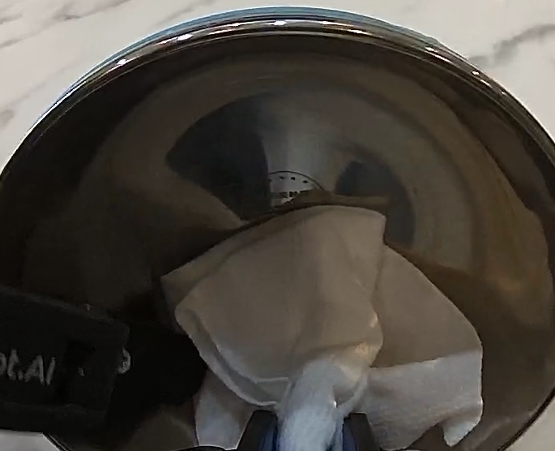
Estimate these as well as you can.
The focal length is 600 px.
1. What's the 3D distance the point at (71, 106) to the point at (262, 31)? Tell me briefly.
Around 0.033 meters.
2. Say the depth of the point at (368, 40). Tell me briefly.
Looks like 0.090 meters.
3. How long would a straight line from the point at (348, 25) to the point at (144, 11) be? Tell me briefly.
Looks like 0.307 meters.
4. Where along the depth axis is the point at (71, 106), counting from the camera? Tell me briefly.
Around 0.094 meters.
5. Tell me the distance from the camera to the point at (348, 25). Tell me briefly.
Depth: 0.089 meters.
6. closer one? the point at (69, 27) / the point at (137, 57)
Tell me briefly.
the point at (137, 57)
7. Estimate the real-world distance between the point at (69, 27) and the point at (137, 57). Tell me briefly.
~0.309 meters
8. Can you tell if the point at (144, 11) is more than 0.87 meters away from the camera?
No.
